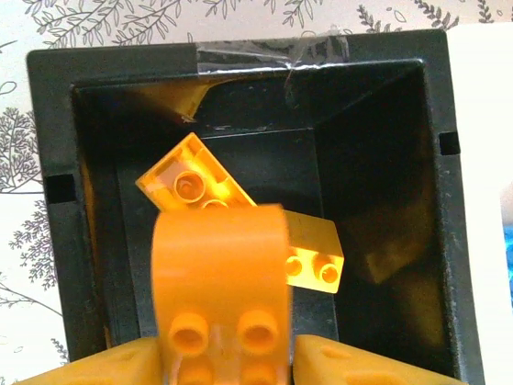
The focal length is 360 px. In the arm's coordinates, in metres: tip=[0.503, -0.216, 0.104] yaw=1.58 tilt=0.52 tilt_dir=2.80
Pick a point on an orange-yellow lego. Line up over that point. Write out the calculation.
Orange-yellow lego: pixel (219, 303)
Where the gripper would land: (229, 352)
Gap right in the picture ≈ -0.005 m
Gap up in the picture ≈ 0.016 m
Picture right, in the arm's axes = (cos(yaw), sin(yaw)) = (cos(1.58), sin(1.58)) = (-0.009, 1.000)
Picture up, in the arm's axes = (-sin(yaw), cos(yaw)) = (-1.000, -0.009)
Move = gap right × picture right + gap up × picture up = -0.005 × (-0.009, 1.000) + 0.016 × (-1.000, -0.009) = (-0.016, -0.005) m
New position = tip + move = (0.503, -0.216) + (-0.016, -0.005) = (0.487, -0.221) m
Length of the move = √((-0.016)² + (-0.005)²) = 0.017 m
Already lined up (within 0.02 m)? 0.017 < 0.02, so yes
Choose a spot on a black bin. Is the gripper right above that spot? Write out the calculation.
Black bin: pixel (54, 138)
Where the gripper would land: (229, 352)
Gap right in the picture ≈ -0.043 m
Gap up in the picture ≈ 0.055 m
Picture right, in the arm's axes = (cos(yaw), sin(yaw)) = (cos(1.58), sin(1.58)) = (-0.009, 1.000)
Picture up, in the arm's axes = (-sin(yaw), cos(yaw)) = (-1.000, -0.009)
Move = gap right × picture right + gap up × picture up = -0.043 × (-0.009, 1.000) + 0.055 × (-1.000, -0.009) = (-0.055, -0.043) m
New position = tip + move = (0.503, -0.216) + (-0.055, -0.043) = (0.448, -0.259) m
Length of the move = √((-0.055)² + (-0.043)²) = 0.070 m
Lined up (within 0.02 m)? 0.070 ≥ 0.02, so no
